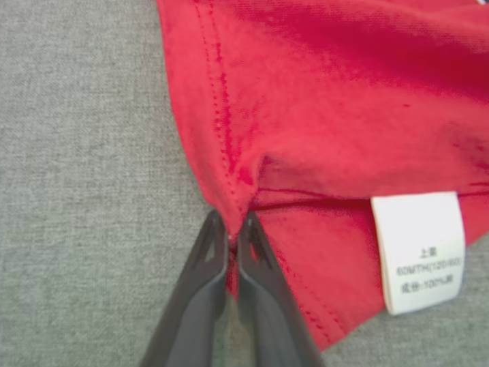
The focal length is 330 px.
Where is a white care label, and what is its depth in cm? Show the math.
Position in the image: (423, 250)
Endpoints: (414, 194), (429, 305)
Size in pixels = sqrt((429 - 414)**2 + (305 - 194)**2) = 112 px
True size ~ 3.2 cm
Depth = focal length * true size / size in pixels = 330 * 3.2 / 112 = 9.4 cm
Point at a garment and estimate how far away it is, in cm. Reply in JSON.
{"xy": [365, 103], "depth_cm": 10.6}
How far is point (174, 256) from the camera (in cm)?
10.2
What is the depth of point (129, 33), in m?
0.134
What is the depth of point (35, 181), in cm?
11.0
